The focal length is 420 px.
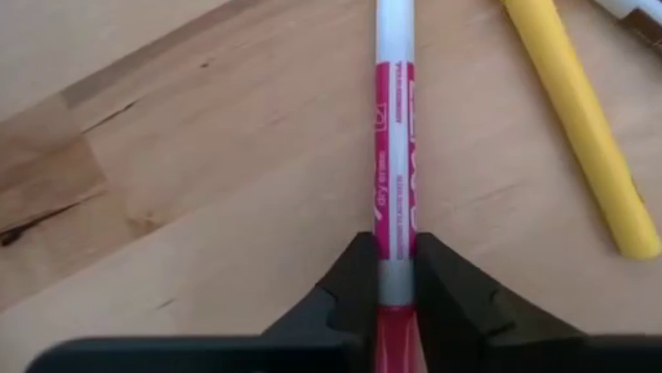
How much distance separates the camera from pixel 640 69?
9.6cm

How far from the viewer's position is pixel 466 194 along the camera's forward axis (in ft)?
0.338

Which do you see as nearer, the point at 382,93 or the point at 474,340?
the point at 474,340

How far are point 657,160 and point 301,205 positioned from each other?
0.089 m

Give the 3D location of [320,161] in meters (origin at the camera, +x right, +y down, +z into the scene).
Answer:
(-0.002, -0.006, 0.107)

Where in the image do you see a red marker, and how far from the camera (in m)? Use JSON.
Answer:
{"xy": [394, 115], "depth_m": 0.099}

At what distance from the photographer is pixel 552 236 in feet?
0.329

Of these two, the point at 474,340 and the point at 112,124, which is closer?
the point at 474,340

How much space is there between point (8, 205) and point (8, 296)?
2.5 cm

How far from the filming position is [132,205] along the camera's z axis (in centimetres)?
11.4

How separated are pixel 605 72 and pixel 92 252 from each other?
0.140 meters

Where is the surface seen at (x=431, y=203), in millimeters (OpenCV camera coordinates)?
(26, 4, 105)

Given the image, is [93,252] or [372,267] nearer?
[372,267]

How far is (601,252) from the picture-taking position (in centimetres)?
9.9

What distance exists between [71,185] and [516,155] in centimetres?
11.7

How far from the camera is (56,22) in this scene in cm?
11.5

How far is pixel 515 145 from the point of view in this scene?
3.96 inches

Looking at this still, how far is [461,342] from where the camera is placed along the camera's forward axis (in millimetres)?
66
